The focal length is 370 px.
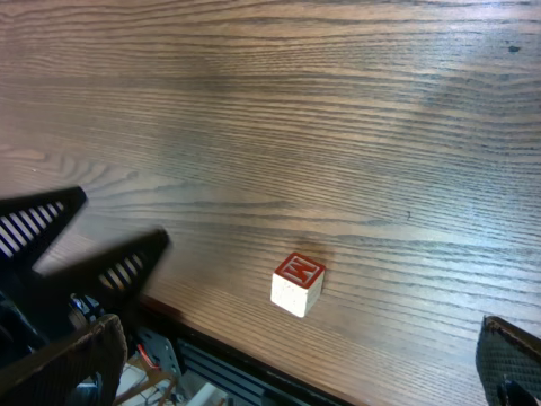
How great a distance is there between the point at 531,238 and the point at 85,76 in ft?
1.256

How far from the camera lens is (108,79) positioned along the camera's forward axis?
33.7 centimetres

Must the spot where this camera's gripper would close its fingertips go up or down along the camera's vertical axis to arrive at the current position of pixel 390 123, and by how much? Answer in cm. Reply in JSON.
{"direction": "up", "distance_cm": 7.9}

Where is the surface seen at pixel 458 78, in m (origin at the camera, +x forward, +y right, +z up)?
(0.172, 0.092, 0.061)

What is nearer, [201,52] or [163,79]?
[201,52]

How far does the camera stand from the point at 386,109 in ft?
0.655

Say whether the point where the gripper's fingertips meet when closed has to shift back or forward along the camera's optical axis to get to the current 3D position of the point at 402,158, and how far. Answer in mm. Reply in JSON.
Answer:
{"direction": "forward", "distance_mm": 111}

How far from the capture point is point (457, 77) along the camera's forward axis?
172 millimetres

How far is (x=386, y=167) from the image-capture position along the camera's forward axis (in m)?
0.215

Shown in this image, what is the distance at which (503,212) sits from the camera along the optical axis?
7.28 inches

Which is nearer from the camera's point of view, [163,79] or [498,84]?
[498,84]

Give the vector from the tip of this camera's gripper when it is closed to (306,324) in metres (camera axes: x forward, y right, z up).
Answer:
(0.229, 0.025, -0.073)

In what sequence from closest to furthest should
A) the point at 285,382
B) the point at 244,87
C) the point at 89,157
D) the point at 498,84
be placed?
the point at 498,84, the point at 244,87, the point at 285,382, the point at 89,157

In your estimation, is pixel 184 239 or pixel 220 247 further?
pixel 184 239

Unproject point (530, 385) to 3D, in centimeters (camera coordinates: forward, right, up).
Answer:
(7.1, 5.3, -3.7)

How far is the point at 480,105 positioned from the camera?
0.171m

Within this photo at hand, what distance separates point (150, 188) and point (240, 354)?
0.671ft

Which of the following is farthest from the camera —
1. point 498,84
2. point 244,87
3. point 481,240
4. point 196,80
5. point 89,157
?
point 89,157

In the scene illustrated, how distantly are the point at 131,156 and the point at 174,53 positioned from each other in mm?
131

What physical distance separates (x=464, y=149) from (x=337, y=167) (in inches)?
3.05

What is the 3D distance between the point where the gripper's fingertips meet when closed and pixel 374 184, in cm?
14.9

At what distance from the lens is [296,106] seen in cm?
23.3

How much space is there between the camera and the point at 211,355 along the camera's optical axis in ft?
1.375

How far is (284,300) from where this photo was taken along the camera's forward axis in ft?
0.910

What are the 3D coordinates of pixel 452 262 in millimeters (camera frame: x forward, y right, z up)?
(215, 111, -36)

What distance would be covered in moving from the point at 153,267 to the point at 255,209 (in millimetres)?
106

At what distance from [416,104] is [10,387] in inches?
7.57
